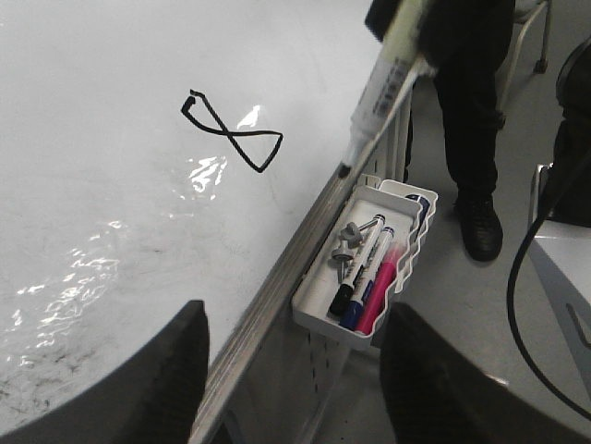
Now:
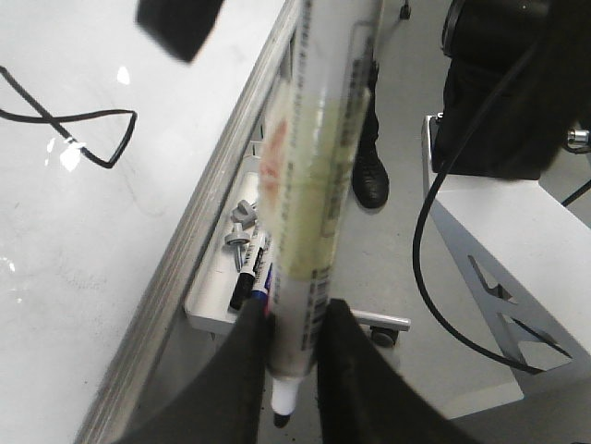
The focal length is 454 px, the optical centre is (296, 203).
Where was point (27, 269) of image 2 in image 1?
[201, 232]
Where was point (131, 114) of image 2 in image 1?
[279, 135]
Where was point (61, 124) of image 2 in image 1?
[233, 137]
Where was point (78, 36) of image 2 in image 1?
[251, 76]
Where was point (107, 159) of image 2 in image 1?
[259, 166]
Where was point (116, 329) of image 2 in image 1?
[251, 288]
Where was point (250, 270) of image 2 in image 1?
[350, 283]
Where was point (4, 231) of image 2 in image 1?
[191, 204]
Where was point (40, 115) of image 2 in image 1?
[221, 129]
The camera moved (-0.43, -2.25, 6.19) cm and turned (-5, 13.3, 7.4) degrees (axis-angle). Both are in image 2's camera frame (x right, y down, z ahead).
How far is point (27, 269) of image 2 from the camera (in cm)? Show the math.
Match in image 1: (201, 232)
Lens distortion: small
Without the rotation = (201, 232) rotated by (5, -13.3, -7.4) degrees = (86, 213)
Disparity in x = 86 - 27 = 59 px
Pixels from centre = 86 - 296 = -210 px
Depth = (focal length * move right - pixels from centre * move ahead) / disparity = (454 * (-0.43) - (-210) * 6.19) / 59 = (-195.22 - (-1299.9)) / 59 = 1104.68 / 59 = 18.7 cm
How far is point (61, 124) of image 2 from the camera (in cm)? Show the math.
Match in image 1: (233, 137)
Lens distortion: small
Without the rotation = (233, 137) rotated by (5, -13.3, -7.4) degrees = (106, 107)
Disparity in x = 106 - 61 = 45 px
Pixels from centre = 106 - 296 = -190 px
Depth = (focal length * move right - pixels from centre * move ahead) / disparity = (454 * (-0.43) - (-190) * 6.19) / 45 = (-195.22 - (-1176.1)) / 45 = 980.88 / 45 = 21.8 cm
